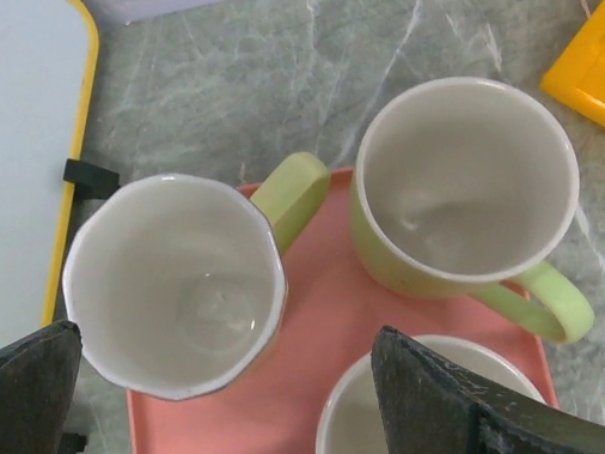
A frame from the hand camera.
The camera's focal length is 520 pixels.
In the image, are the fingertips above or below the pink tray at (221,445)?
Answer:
Above.
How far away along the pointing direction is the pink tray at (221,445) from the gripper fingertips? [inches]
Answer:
1.0in.
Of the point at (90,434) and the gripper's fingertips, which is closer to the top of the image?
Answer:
The gripper's fingertips.
